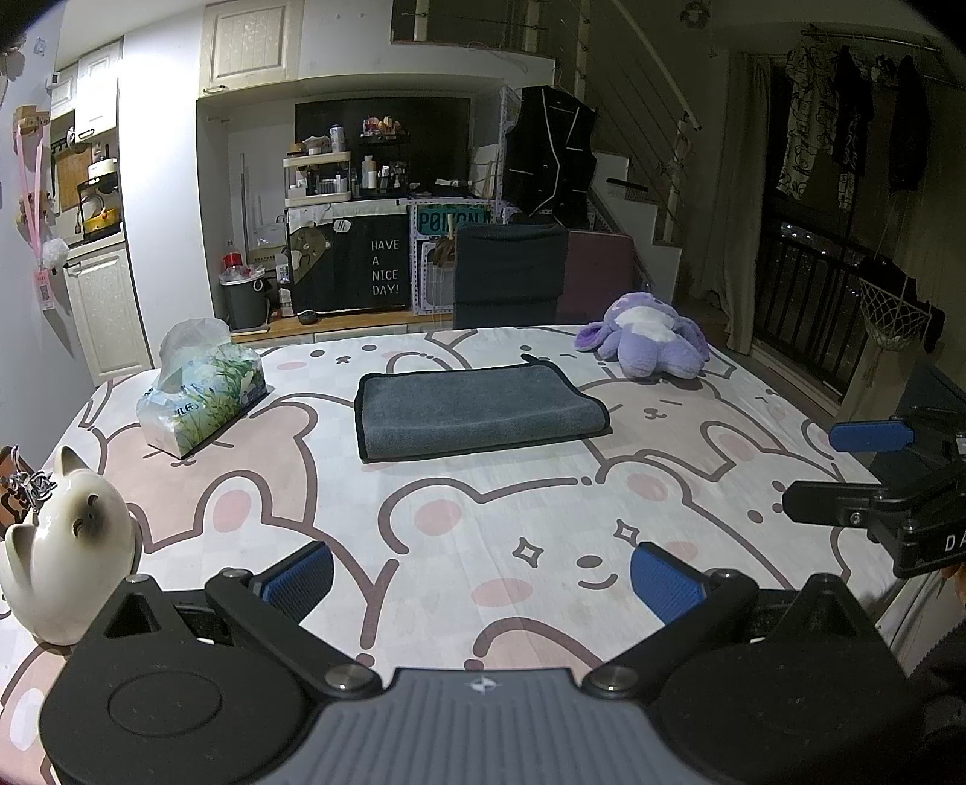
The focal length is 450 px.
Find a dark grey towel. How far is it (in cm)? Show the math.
Position in the image: (427, 412)
Edge pixels: (356, 420), (585, 395)
Apparent size = sqrt((585 - 356)^2 + (420 - 395)^2) = 230 px
Real size ≈ 29.9 cm
Distance = focal length * real size / apparent size = 450 * 29.9 / 230 = 58.5 cm
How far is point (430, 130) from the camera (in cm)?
203.7
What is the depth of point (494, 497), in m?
0.451
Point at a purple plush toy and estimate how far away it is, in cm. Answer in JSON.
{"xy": [642, 331], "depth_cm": 68.6}
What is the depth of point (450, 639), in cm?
31.7
